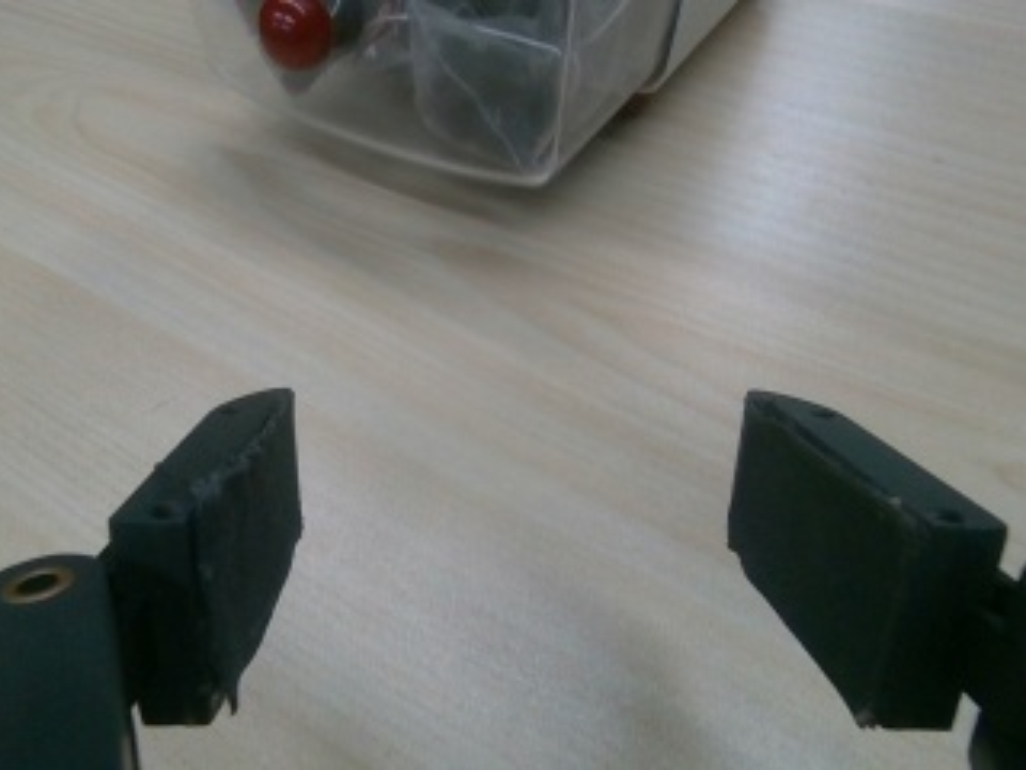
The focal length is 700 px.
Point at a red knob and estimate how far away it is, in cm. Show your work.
Pixel: (290, 40)
Edges: (261, 35), (331, 35)
Apparent span = 331 - 261 = 70 px
True span ~ 1.6 cm
Distance from the camera = focal length * true span / apparent span = 700 * 1.6 / 70 = 16.0 cm
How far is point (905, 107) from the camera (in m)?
0.239
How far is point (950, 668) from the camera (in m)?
0.068
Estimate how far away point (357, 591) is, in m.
0.136
